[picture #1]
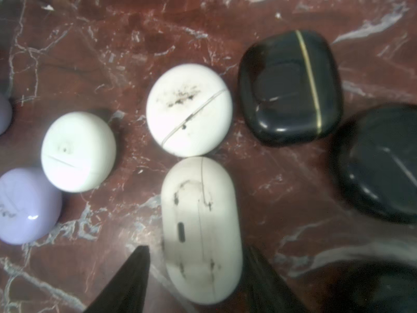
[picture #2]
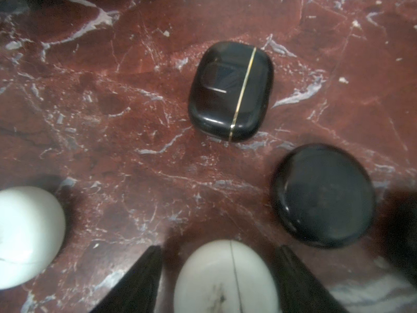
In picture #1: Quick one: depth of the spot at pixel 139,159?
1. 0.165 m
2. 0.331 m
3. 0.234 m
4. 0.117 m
4
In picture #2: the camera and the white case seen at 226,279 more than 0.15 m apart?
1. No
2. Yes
1
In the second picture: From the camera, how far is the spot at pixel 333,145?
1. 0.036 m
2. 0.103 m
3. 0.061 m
2
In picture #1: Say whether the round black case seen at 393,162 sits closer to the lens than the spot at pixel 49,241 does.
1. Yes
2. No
1
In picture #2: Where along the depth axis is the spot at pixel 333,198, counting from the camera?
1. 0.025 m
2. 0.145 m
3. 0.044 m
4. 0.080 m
4
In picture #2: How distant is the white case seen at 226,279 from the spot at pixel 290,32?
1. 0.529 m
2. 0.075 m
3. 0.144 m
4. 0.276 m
3
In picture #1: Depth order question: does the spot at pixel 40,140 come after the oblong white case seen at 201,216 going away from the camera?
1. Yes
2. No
1
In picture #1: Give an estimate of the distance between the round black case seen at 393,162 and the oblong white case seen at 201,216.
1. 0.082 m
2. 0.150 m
1
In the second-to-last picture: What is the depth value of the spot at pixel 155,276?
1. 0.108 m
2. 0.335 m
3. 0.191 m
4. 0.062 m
1
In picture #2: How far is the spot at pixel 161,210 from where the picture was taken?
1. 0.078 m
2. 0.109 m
2
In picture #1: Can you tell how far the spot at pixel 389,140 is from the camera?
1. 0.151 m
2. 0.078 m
2
